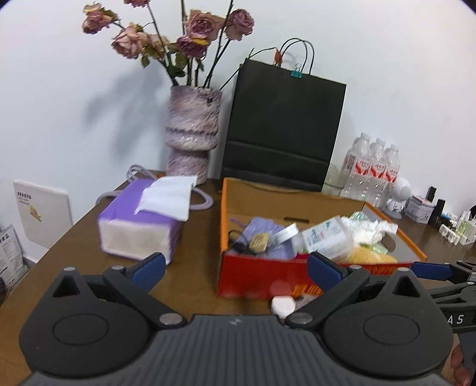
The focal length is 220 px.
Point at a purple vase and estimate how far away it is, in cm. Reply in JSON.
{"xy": [192, 123], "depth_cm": 47.0}
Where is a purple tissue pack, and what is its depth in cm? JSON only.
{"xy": [126, 233], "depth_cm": 25.3}
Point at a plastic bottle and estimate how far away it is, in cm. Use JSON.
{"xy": [357, 164], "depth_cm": 57.1}
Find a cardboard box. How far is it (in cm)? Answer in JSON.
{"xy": [243, 276], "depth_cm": 22.9}
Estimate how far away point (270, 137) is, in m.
0.498
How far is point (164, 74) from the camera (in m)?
0.538
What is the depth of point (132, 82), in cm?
54.1
